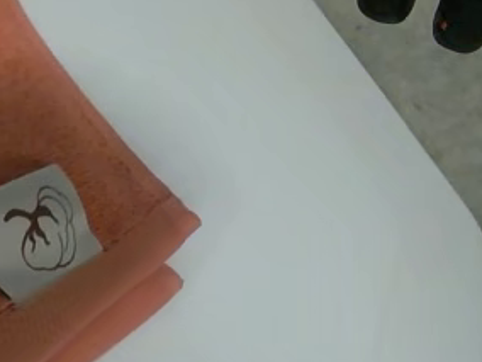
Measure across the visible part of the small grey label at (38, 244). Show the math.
True size ~ 3.3 cm
Endpoints: (10, 182), (55, 281)
Size in pixels = sqrt((55 - 10)**2 + (281 - 182)**2) = 109 px
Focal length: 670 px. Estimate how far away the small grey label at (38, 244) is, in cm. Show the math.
Distance from the camera = focal length * true size / size in pixels = 670 * 3.3 / 109 = 20.3 cm
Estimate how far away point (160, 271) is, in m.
0.247
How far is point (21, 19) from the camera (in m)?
0.263
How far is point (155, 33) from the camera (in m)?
0.355
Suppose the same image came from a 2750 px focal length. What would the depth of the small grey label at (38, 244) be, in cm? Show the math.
Distance from the camera = focal length * true size / size in pixels = 2750 * 3.3 / 109 = 83.3 cm
